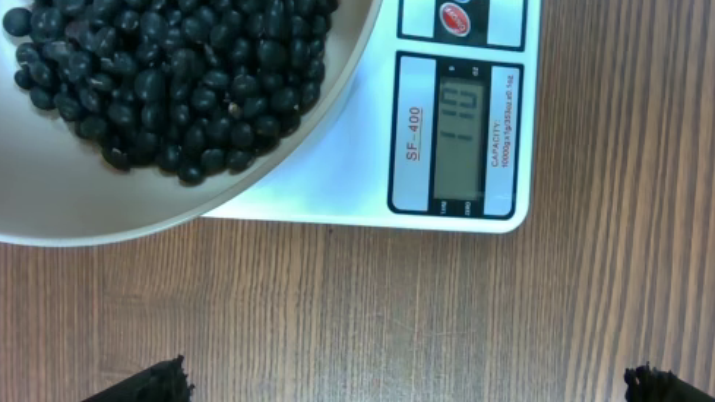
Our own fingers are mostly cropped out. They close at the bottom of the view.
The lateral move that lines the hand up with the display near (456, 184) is 0.6 in right.
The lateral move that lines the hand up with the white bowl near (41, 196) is 4.6 in left.
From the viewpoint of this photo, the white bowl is 5.7 in away.
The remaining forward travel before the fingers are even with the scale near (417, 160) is 4.7 in.
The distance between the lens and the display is 8.0 in.
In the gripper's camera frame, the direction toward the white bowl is up.
